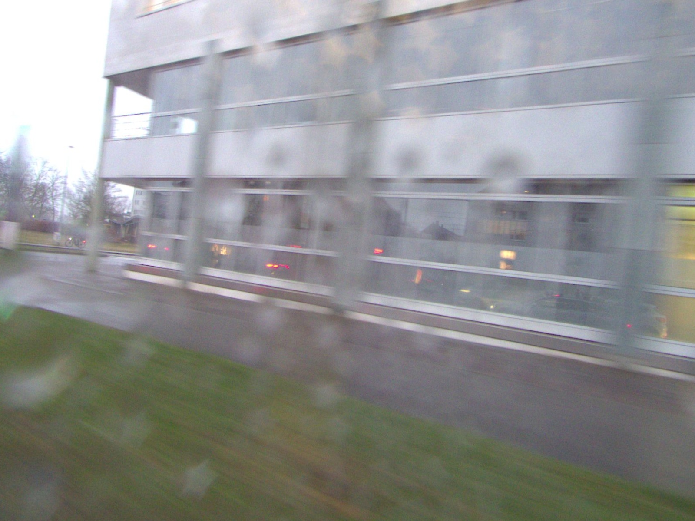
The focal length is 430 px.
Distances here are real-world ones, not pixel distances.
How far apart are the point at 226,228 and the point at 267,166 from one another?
223cm

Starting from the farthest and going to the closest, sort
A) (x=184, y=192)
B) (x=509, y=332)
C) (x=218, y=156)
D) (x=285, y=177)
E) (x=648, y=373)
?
1. (x=184, y=192)
2. (x=218, y=156)
3. (x=285, y=177)
4. (x=509, y=332)
5. (x=648, y=373)

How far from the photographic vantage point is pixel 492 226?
29.4 feet

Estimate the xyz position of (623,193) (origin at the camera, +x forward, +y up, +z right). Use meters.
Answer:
(7.73, 1.11, 4.81)

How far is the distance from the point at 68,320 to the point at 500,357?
22.1 ft

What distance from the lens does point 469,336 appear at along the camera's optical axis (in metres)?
8.46

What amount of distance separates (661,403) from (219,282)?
32.9 ft

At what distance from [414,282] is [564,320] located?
9.85ft

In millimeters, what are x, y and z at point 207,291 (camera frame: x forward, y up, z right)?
(12018, -869, -3989)

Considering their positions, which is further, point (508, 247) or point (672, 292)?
point (508, 247)

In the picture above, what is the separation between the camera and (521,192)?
8.82 m

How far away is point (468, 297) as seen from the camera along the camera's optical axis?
28.9 ft

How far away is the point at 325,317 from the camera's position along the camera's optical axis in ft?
8.38

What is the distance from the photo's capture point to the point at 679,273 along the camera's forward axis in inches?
289

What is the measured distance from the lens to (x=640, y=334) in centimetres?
716

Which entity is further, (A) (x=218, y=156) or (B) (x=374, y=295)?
(A) (x=218, y=156)

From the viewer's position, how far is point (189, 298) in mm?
10234

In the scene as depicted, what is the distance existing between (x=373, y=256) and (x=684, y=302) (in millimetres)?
5675

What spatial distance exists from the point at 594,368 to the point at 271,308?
676cm

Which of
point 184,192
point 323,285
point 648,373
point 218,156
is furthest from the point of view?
point 184,192

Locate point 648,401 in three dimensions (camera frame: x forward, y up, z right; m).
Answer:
(5.30, -1.65, 3.63)

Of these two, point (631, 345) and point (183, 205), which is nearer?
point (631, 345)

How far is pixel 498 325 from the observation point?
28.2 feet
